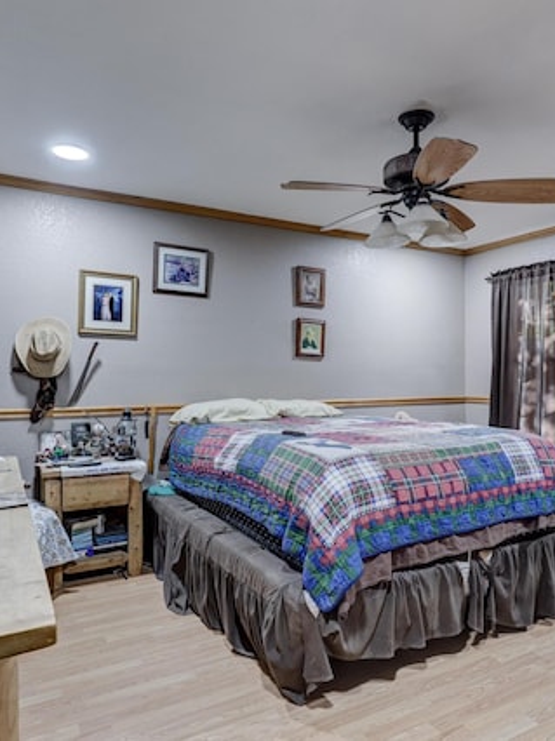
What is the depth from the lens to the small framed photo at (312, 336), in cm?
466.8
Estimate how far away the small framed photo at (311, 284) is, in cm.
466.8
